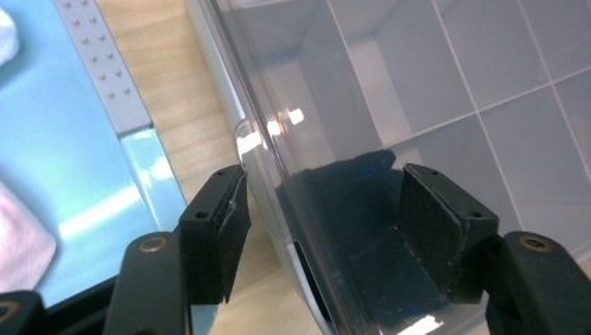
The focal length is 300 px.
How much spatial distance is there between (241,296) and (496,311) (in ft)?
0.441

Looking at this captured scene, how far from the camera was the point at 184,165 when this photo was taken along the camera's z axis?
170 mm

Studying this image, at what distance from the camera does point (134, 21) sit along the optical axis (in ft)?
0.567

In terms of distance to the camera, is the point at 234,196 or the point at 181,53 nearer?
the point at 234,196

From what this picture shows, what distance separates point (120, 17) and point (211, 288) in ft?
0.559

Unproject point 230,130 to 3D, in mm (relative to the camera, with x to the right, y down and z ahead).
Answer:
(-39, -22, 180)

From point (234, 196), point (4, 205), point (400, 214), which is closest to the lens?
point (234, 196)

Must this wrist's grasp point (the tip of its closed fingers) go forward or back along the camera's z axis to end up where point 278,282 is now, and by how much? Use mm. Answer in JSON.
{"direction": "forward", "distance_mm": 63}

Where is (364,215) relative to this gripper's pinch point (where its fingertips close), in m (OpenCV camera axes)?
(0.018, 0.012, 0.008)

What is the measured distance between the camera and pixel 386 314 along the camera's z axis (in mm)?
128

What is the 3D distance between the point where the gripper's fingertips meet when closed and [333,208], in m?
0.010

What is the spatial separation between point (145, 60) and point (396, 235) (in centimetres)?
16.2

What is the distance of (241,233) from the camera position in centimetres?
9.2

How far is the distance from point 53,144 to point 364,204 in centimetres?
15.6

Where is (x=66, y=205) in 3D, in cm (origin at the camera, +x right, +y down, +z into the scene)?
(-11.5, 1.9, 15.0)

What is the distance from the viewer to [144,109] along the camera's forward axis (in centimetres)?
9.2

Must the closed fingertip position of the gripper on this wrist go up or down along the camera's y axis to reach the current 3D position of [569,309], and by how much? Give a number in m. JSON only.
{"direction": "down", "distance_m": 0.016}

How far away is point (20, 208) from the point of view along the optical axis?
0.135 meters

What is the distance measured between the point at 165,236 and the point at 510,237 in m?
0.077

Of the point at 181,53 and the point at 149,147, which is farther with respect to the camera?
the point at 181,53

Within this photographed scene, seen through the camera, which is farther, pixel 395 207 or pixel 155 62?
pixel 155 62

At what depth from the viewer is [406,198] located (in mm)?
97

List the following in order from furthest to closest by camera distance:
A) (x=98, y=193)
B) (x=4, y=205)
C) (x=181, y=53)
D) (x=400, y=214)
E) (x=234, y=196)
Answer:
1. (x=181, y=53)
2. (x=98, y=193)
3. (x=4, y=205)
4. (x=400, y=214)
5. (x=234, y=196)

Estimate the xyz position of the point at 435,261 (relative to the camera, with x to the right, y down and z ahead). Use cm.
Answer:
(3.8, 2.6, 8.2)

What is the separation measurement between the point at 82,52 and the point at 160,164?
0.040 meters

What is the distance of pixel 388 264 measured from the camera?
0.394 feet

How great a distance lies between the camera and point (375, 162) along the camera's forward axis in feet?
0.431
